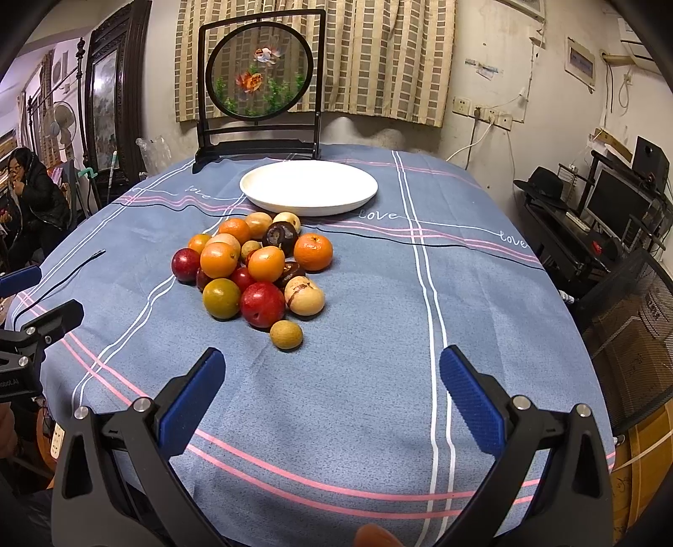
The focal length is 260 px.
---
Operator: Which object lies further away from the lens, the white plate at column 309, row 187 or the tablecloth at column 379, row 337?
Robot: The white plate
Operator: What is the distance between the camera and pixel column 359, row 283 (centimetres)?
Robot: Roughly 28.6 centimetres
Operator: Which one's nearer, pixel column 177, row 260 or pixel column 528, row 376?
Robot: Pixel column 528, row 376
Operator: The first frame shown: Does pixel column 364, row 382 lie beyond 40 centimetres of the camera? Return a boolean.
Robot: False
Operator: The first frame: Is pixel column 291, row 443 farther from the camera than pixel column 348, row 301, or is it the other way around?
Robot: Pixel column 348, row 301
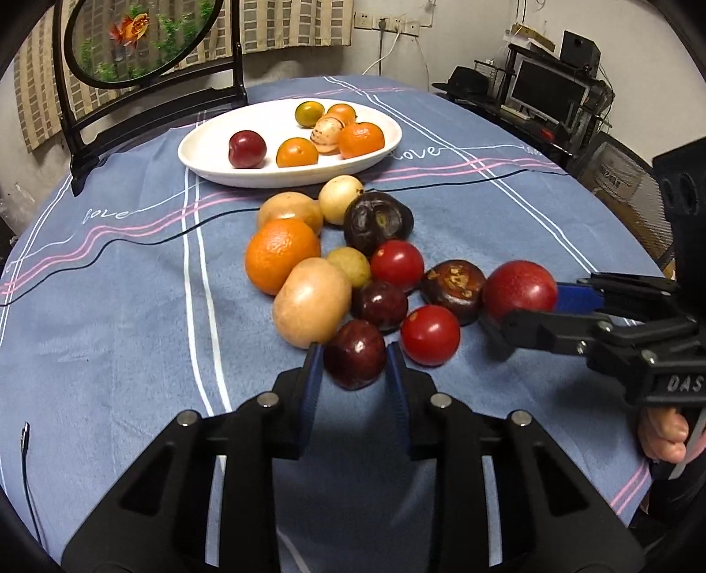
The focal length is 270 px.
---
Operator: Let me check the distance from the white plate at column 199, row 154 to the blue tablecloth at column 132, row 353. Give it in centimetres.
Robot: Roughly 23.1 centimetres
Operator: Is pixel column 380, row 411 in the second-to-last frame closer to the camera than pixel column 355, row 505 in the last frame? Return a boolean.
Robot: False
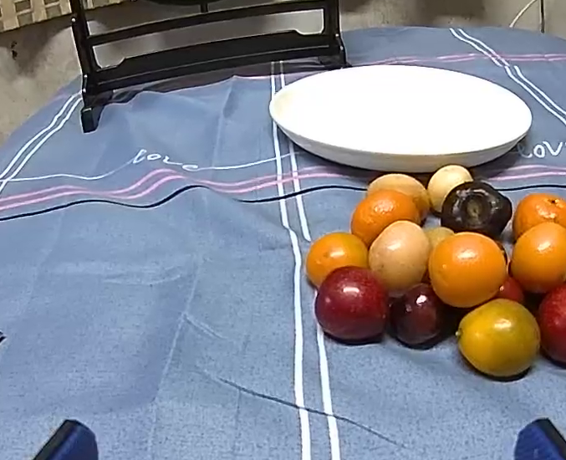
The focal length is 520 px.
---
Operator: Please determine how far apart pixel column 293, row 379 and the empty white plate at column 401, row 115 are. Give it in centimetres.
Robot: Roughly 36.0 centimetres
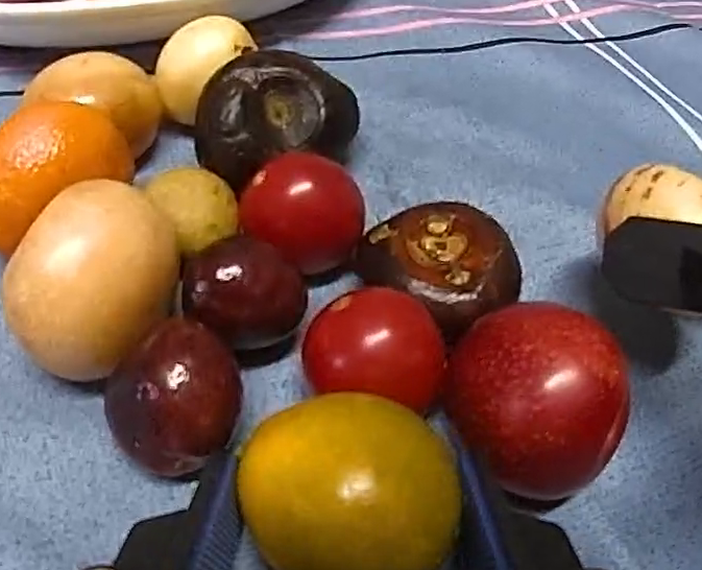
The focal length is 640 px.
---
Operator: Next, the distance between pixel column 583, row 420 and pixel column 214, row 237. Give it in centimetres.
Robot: Roughly 9.8 centimetres
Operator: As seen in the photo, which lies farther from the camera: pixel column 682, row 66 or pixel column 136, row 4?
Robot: Pixel column 682, row 66
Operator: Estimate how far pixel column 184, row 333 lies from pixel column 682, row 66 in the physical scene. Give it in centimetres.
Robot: Roughly 28.1 centimetres
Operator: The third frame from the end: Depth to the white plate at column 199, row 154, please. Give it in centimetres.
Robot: Roughly 24.9 centimetres
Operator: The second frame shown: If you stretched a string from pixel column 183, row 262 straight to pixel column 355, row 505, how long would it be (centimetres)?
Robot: Roughly 18.7 centimetres
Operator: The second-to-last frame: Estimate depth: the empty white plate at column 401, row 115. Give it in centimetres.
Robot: Roughly 52.8 centimetres
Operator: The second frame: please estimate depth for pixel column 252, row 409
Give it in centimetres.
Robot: Roughly 7.1 centimetres
